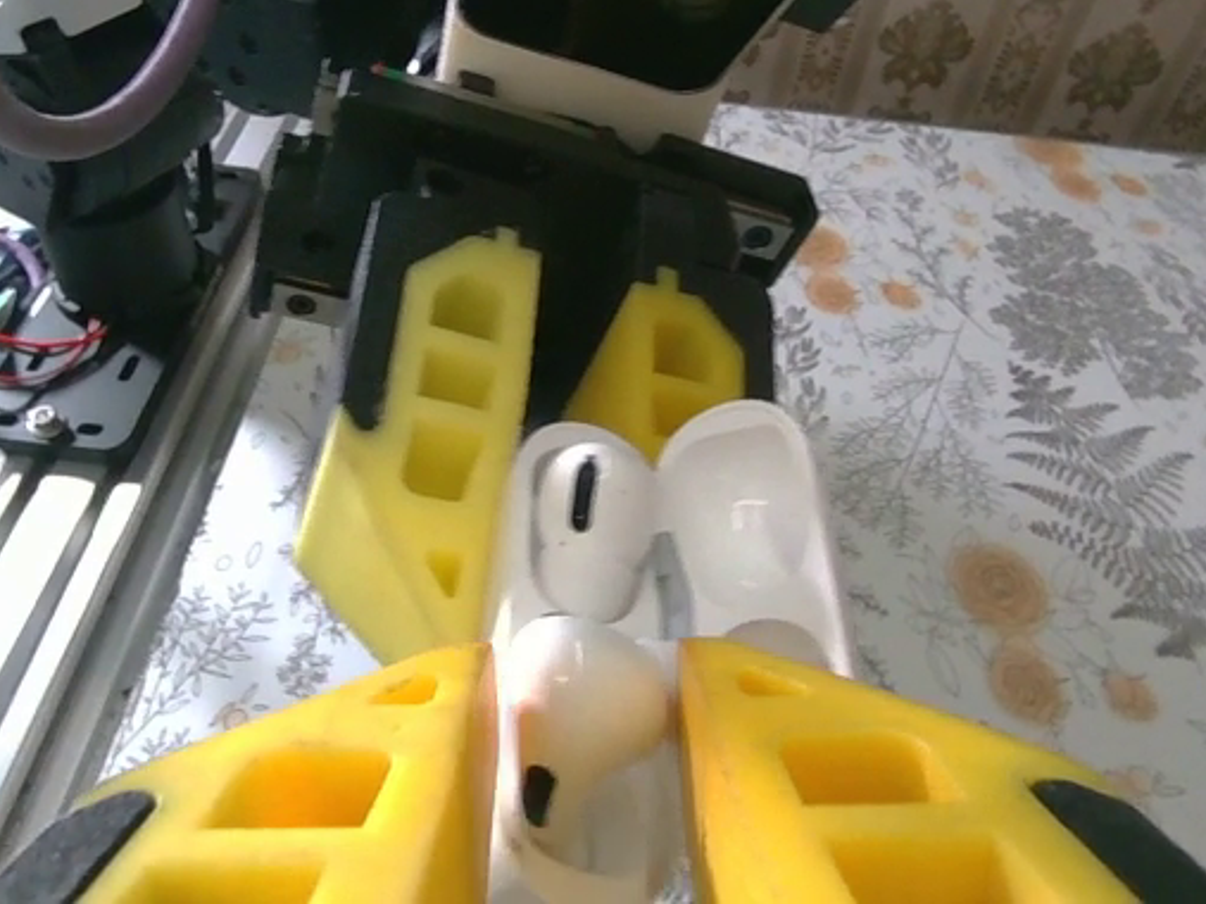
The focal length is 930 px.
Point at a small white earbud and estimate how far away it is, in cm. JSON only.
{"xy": [593, 522], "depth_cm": 11.1}
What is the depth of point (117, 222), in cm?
39.0
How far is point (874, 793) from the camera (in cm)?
7.3
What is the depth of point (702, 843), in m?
0.080
